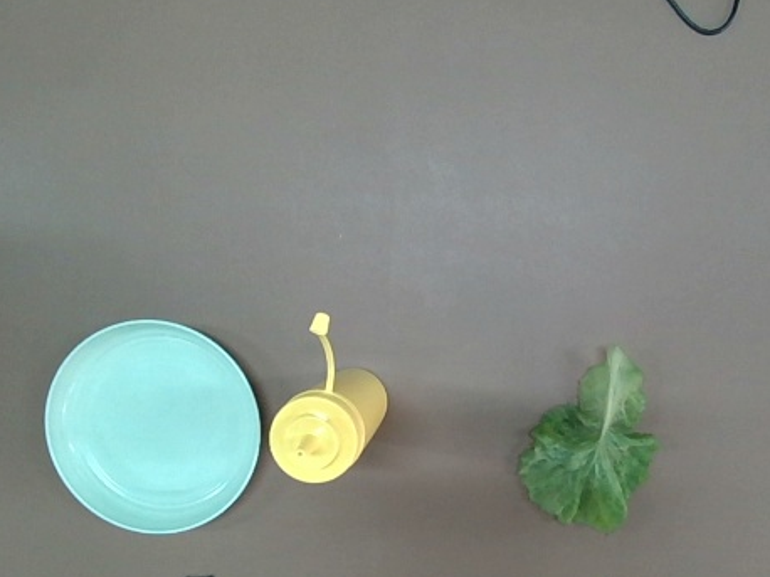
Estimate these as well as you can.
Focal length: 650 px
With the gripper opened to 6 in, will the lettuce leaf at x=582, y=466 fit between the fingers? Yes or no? Yes
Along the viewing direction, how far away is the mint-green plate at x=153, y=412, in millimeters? 604 mm
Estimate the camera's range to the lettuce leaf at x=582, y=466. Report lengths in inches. 23.4 in
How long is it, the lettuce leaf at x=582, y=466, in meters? 0.157 m
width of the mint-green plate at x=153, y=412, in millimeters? 196 mm
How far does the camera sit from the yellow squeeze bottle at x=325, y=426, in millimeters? 439 mm
